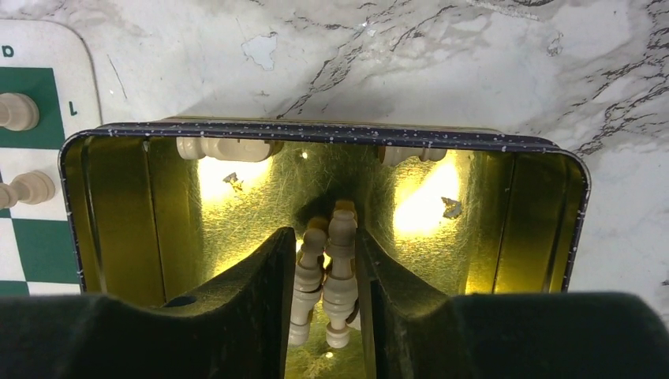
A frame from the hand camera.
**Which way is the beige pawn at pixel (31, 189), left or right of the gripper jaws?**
left

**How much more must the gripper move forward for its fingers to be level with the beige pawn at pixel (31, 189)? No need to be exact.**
1 inch along the approach axis.

